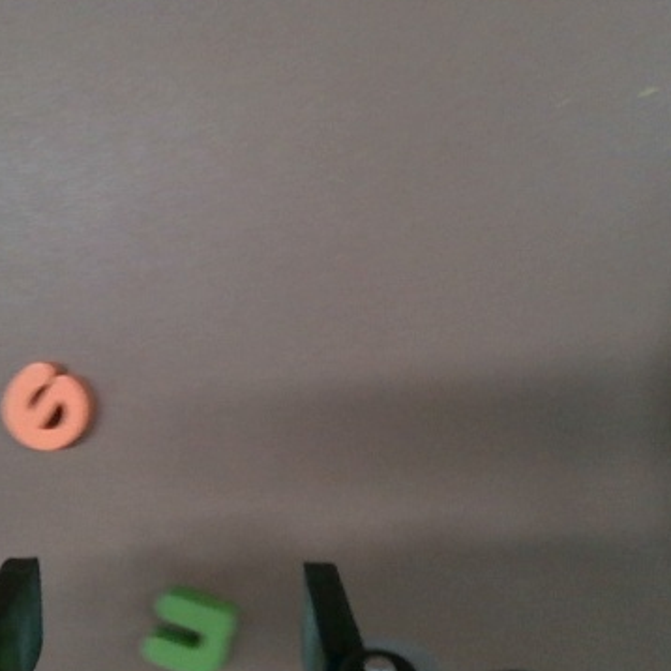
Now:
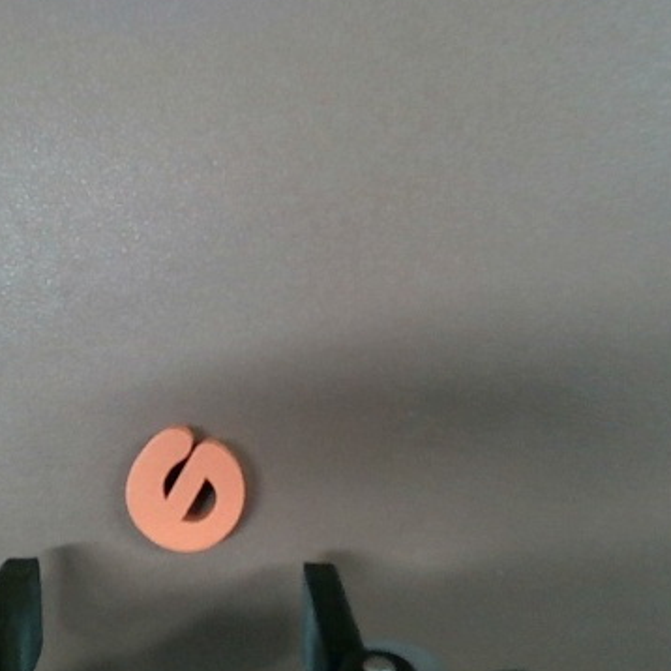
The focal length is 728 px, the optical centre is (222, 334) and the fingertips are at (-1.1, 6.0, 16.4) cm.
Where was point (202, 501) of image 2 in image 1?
[56, 417]
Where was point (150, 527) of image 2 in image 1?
[12, 431]
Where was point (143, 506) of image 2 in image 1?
[12, 415]
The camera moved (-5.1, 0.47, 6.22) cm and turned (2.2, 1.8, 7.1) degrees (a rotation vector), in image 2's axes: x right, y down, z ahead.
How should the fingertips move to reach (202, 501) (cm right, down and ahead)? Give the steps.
Match in image 1: (56, 417)
Lens distortion: small
With the camera's turn undone = (56, 417) rotated by (-2.2, -1.8, -7.1) degrees = (44, 468)
Disparity in x = 44 - 202 = -158 px
Pixels from centre = 44 - 222 = -178 px
Depth = (focal length * move right - pixels from centre * move ahead) / disparity = (728 * (-5.1) - (-178) * 6.22) / (-158) = (-3712.8 - (-1107.16)) / (-158) = -2605.64 / (-158) = 16.5 cm
Right of the camera = (x - centre x) * depth / focal length = (202 - 222) * 16.5 / 728 = -0.5 cm
Down from the camera = (y - centre y) * depth / focal length = (501 - 334) * 16.5 / 728 = 3.8 cm
Offset = (right, down, depth) - fingertips = (-0.5, 3.8, 16.5) - (-1.1, 6.0, 16.4) = (0.6, -2.2, 0.1) cm
Is that point where the fingertips would close? no
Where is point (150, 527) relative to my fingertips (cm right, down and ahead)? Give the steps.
Match in image 1: (12, 431)
Lens distortion: small
With the camera's turn undone = (12, 431) rotated by (-2.2, -1.8, -7.1) degrees = (1, 488)
Disparity in x = 1 - 150 = -149 px
Pixels from centre = 1 - 222 = -221 px
Depth = (focal length * move right - pixels from centre * move ahead) / disparity = (728 * (-5.1) - (-221) * 6.22) / (-149) = (-3712.8 - (-1374.62)) / (-149) = -2338.18 / (-149) = 15.7 cm
Right of the camera = (x - centre x) * depth / focal length = (150 - 222) * 15.7 / 728 = -1.6 cm
Down from the camera = (y - centre y) * depth / focal length = (527 - 334) * 15.7 / 728 = 4.2 cm
Offset = (right, down, depth) - fingertips = (-1.6, 4.2, 15.7) - (-1.1, 6.0, 16.4) = (-0.5, -1.8, -0.7) cm
Is that point where the fingertips would close? no
